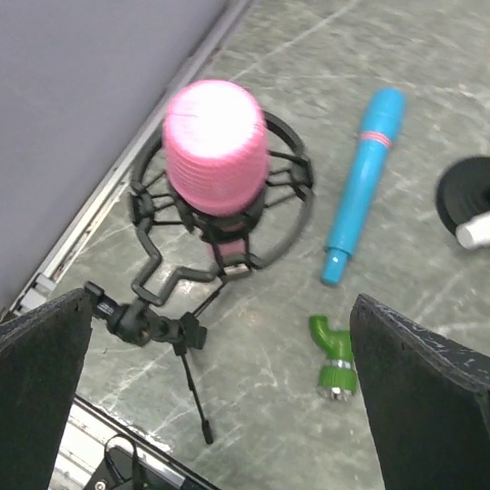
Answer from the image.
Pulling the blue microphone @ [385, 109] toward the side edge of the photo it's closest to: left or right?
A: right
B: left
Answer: A
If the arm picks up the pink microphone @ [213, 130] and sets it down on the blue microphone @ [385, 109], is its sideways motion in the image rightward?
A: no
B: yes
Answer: B
